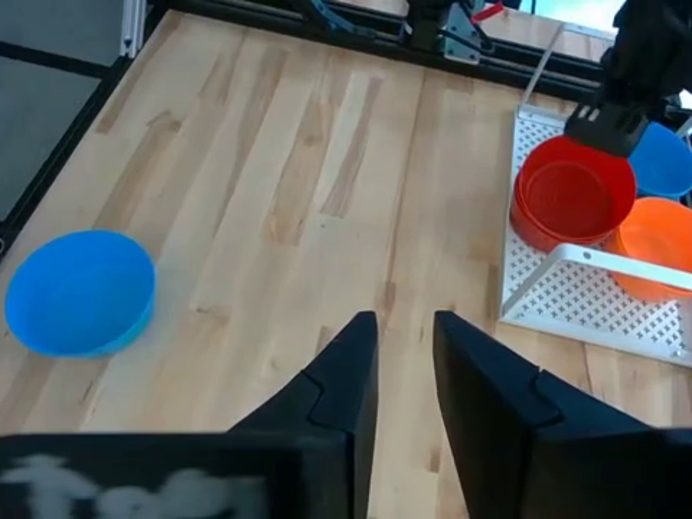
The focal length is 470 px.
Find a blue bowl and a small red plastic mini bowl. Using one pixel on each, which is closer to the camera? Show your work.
Blue bowl: pixel (80, 297), depth ~ 44.1 cm
Small red plastic mini bowl: pixel (573, 199), depth ~ 55.7 cm
Depths: 44.1 < 55.7
Closer: blue bowl
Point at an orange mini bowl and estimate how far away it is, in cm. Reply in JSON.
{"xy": [663, 237], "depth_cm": 54.5}
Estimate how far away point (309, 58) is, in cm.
64.4
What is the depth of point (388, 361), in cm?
45.4
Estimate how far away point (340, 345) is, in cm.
8.7
